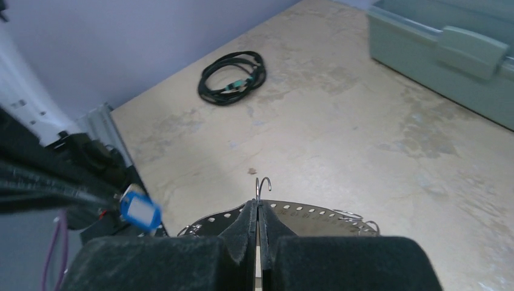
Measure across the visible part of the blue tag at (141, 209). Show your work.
Physical size: about 2.2 cm
Edges: (134, 224), (148, 197)
Size in pixels = sqrt((148 - 134)^2 + (224 - 197)^2) = 30 px
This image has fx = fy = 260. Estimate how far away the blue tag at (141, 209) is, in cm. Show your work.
Depth = focal length * physical size / size in pixels = 260 * 2.2 / 30 = 19.1 cm
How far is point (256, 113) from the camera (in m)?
0.56
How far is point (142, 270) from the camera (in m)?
0.03
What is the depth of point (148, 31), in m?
0.65
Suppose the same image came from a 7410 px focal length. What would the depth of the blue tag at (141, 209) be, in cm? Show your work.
Depth = focal length * physical size / size in pixels = 7410 * 2.2 / 30 = 543.4 cm
